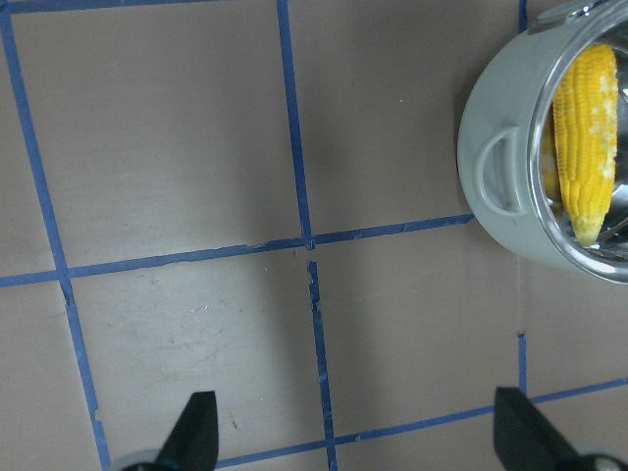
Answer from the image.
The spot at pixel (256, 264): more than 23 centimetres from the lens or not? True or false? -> True
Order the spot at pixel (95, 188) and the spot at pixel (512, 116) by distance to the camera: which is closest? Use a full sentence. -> Looking at the spot at pixel (95, 188) and the spot at pixel (512, 116), what sits nearer the lens is the spot at pixel (512, 116).
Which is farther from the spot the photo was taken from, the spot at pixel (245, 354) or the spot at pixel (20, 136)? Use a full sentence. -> Of the two, the spot at pixel (245, 354) and the spot at pixel (20, 136), the farther is the spot at pixel (245, 354).
